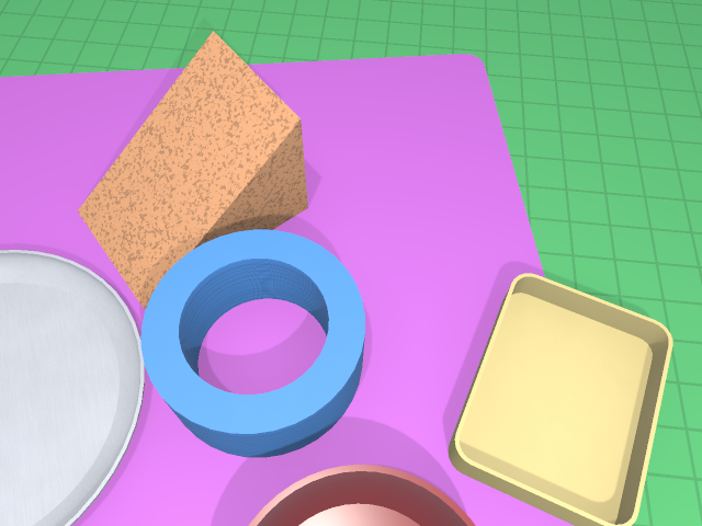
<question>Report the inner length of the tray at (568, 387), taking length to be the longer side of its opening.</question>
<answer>around 114mm</answer>
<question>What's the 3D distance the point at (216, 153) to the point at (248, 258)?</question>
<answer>around 71mm</answer>
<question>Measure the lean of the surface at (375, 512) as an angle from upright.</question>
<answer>around 89°</answer>
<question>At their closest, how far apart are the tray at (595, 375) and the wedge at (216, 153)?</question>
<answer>around 139mm</answer>
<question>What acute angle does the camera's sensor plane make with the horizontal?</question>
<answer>around 30°</answer>
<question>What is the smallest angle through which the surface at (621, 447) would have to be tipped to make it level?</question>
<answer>around 0°</answer>
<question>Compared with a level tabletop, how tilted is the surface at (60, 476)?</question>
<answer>around 0°</answer>
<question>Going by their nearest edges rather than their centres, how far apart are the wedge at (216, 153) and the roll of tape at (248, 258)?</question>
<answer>around 13mm</answer>
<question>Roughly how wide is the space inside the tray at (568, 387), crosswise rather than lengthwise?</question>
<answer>around 88mm</answer>
